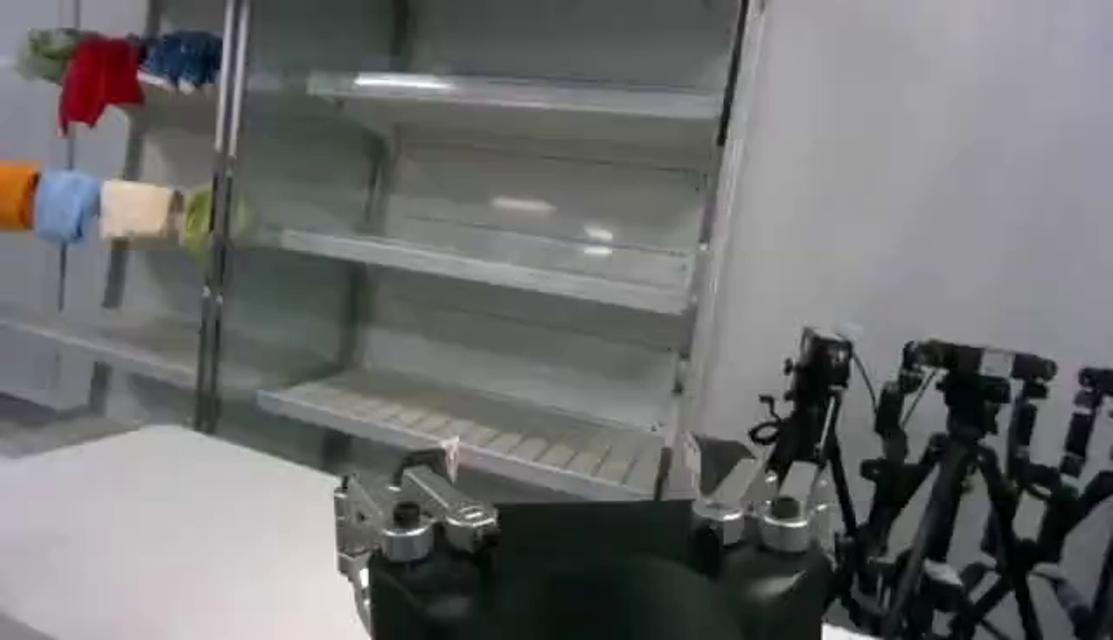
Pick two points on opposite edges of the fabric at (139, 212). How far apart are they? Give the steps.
Real size ≈ 13.5 cm
Edge pixels: (139, 183), (139, 237)
Apparent size = 237 - 183 = 54 px
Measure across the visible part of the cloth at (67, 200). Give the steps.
Real size ≈ 18.7 cm
Edge pixels: (67, 171), (67, 242)
Apparent size = 242 - 171 = 71 px
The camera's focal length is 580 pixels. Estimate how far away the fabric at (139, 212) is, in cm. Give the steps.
Depth = focal length * real size / apparent size = 580 * 13.5 / 54 = 145.0 cm
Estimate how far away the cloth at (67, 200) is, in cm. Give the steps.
Depth = focal length * real size / apparent size = 580 * 18.7 / 71 = 152.8 cm
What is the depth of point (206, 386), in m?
1.202
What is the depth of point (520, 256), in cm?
150.8
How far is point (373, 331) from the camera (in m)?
1.627
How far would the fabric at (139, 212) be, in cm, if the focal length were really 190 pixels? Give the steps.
Depth = focal length * real size / apparent size = 190 * 13.5 / 54 = 47.5 cm
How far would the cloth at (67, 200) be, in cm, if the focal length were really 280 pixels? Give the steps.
Depth = focal length * real size / apparent size = 280 * 18.7 / 71 = 73.7 cm
